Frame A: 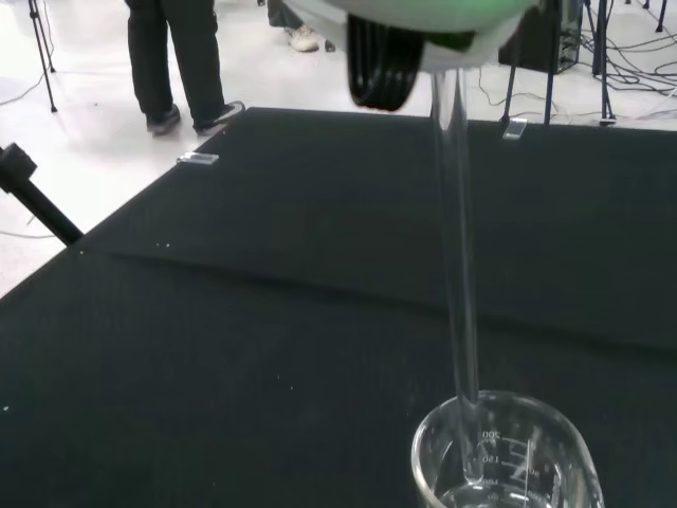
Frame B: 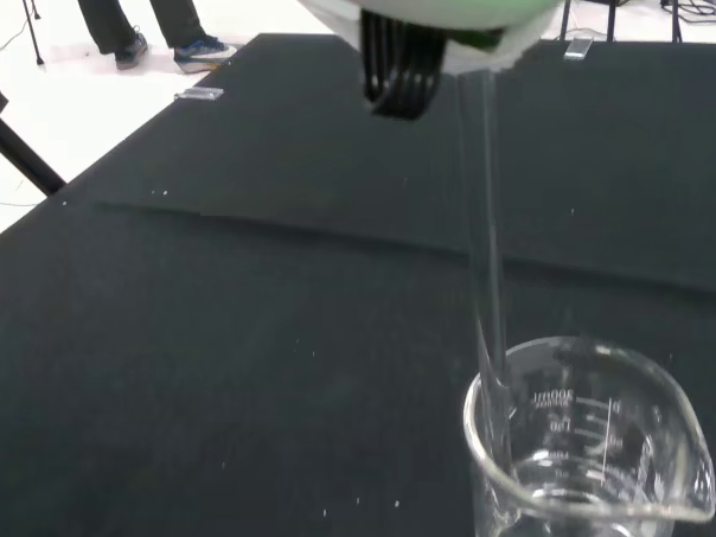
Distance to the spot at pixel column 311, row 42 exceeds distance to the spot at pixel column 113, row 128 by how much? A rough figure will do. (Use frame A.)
624mm

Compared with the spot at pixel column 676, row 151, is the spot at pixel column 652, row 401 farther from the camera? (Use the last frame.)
No

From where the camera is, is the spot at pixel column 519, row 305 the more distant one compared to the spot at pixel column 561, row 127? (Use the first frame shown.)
No

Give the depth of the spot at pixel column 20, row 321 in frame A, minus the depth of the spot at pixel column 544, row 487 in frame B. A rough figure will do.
242mm

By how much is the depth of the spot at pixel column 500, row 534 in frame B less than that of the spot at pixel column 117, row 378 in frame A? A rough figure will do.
220mm

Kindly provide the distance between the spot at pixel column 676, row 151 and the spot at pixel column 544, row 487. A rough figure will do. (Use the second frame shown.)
318mm

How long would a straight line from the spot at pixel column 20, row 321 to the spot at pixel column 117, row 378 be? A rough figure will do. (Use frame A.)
125mm

